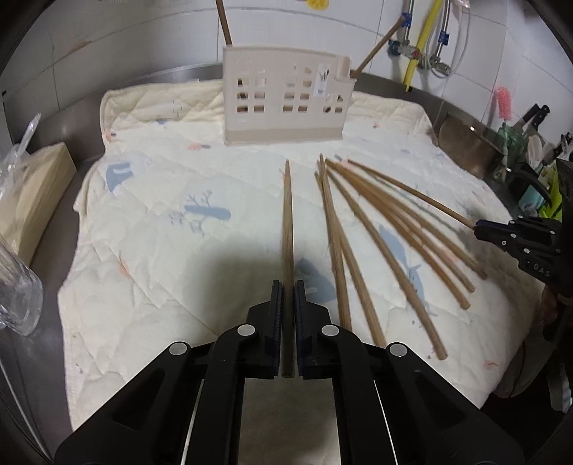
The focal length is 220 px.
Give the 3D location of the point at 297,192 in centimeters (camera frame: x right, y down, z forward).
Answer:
(0.9, -4.1, 23.0)

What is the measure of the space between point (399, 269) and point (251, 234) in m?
0.131

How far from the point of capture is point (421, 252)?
186 mm

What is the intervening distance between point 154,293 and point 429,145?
57.2cm

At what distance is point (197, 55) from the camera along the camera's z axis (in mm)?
262

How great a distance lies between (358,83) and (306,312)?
47.3 cm

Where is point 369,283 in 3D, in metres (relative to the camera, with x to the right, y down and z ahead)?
(0.064, 0.042, 0.164)

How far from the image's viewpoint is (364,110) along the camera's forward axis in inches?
16.18

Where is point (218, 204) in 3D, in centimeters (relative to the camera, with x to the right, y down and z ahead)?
(-6.8, -2.6, 20.5)

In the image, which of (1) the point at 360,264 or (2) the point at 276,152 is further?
(2) the point at 276,152

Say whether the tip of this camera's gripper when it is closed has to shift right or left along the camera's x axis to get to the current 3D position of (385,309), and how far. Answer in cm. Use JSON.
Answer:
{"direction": "right", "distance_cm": 7.3}

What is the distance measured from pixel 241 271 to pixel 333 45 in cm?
44.9

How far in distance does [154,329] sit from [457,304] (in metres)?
0.249

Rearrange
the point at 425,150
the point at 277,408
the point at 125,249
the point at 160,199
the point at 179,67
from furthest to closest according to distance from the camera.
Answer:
the point at 425,150 → the point at 179,67 → the point at 160,199 → the point at 125,249 → the point at 277,408

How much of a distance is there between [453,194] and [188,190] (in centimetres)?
37.2

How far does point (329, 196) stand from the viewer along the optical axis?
0.225 metres

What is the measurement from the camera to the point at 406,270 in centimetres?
17.4

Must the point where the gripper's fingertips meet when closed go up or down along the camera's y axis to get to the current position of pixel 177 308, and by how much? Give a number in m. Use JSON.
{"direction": "down", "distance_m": 0.019}

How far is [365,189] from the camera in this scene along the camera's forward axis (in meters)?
0.240

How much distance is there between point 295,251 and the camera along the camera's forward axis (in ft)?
0.585

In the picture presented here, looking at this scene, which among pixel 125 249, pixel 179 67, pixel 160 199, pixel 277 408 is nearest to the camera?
pixel 277 408

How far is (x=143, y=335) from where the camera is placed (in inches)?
4.47

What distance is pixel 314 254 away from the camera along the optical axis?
0.178 metres

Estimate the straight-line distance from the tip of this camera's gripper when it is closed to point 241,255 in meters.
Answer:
0.056

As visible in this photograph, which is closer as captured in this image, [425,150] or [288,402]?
[288,402]

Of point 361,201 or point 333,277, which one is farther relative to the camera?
point 361,201

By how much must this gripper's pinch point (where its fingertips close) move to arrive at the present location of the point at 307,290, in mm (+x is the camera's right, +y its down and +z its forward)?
(14, 8, 24)
